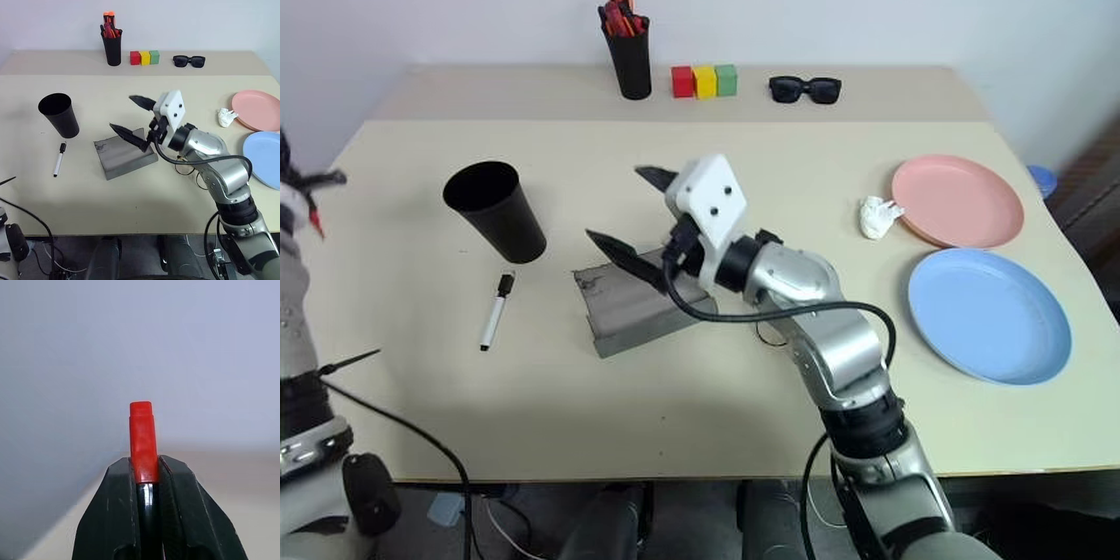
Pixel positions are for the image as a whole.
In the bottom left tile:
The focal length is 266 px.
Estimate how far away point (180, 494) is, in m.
0.069
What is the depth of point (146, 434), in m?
0.102
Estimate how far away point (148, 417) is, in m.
0.107
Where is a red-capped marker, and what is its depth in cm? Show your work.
Location: (140, 441)
Edge pixels: (130, 443), (156, 441)
Size in the image = sqrt((156 - 130)^2 + (443 - 441)^2) = 26 px
Physical size: about 1.0 cm
Distance from the camera = focal length * physical size / size in the image = 266 * 1.0 / 26 = 10.2 cm
